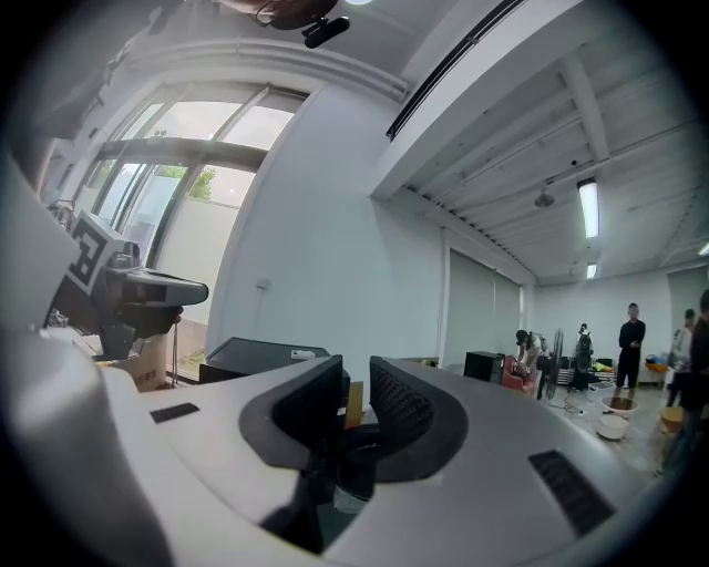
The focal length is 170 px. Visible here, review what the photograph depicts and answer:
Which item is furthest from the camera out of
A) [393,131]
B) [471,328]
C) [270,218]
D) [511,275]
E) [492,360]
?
[511,275]

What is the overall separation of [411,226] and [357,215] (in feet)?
2.384

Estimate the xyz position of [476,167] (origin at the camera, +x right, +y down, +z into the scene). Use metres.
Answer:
(1.222, -1.134, 1.336)

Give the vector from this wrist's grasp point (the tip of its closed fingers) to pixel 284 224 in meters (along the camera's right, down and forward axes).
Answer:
(-0.664, -0.533, 1.297)

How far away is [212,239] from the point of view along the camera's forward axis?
1.392m

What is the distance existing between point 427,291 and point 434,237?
2.521 ft

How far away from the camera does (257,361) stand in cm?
63.1

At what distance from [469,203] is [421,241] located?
2.838ft

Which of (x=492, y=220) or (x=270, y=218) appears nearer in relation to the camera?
(x=270, y=218)

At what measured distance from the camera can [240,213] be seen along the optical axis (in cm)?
125.4

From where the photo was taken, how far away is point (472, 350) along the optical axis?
241.1 centimetres

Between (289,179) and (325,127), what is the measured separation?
0.999 m

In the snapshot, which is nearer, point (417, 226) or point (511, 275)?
point (417, 226)

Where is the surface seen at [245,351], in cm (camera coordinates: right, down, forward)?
(-56.6, 37.2, 70.6)

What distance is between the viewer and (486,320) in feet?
8.760

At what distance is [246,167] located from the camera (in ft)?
5.343

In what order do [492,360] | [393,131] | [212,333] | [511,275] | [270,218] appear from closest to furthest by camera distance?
[212,333]
[270,218]
[492,360]
[393,131]
[511,275]

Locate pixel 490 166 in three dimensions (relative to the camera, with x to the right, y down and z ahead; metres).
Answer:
(1.325, -1.116, 1.244)

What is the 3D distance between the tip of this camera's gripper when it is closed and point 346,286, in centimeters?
145.2

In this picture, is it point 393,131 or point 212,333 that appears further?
point 393,131

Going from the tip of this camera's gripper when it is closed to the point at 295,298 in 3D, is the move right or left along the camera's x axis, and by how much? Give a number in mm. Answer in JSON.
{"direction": "left", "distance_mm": 530}

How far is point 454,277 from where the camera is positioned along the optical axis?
7.842 ft

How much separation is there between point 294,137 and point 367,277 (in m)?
1.817

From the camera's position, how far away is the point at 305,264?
143.7 cm

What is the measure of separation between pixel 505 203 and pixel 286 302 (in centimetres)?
277.2

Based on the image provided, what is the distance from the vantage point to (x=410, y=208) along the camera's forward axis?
6.452 feet

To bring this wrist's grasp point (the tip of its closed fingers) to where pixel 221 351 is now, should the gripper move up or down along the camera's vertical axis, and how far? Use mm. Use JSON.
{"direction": "down", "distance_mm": 288}
